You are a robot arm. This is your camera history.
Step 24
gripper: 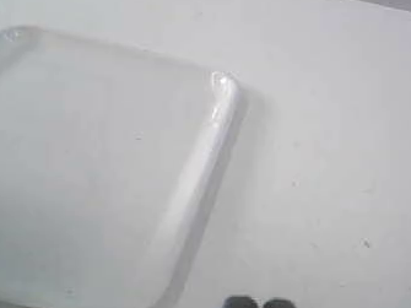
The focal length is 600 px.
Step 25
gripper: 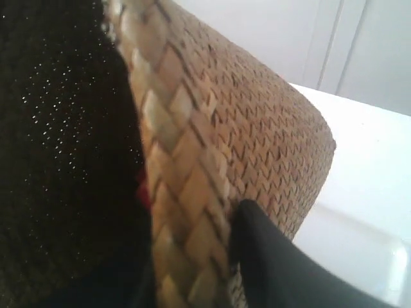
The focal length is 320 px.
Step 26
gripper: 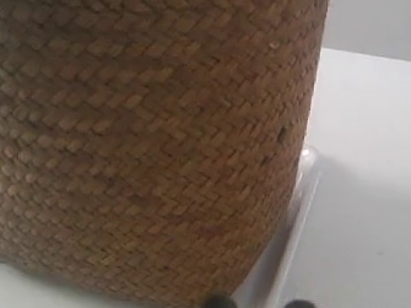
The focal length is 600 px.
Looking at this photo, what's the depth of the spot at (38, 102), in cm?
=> 26.6 cm
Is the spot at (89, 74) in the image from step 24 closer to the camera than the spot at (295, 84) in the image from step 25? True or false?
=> true
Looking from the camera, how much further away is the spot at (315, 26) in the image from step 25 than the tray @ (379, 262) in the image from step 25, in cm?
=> 14.1 cm
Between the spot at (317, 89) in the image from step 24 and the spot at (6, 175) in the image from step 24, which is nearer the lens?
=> the spot at (6, 175) in the image from step 24
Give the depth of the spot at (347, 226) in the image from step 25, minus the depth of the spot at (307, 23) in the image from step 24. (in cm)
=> -17.4 cm
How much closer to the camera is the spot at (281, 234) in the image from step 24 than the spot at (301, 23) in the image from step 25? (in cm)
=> 21.0 cm
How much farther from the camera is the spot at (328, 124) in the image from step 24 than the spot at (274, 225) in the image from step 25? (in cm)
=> 37.4 cm
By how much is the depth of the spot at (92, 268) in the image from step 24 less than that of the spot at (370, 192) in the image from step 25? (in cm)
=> 16.8 cm
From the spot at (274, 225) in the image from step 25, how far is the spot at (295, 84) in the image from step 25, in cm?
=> 61.5 cm
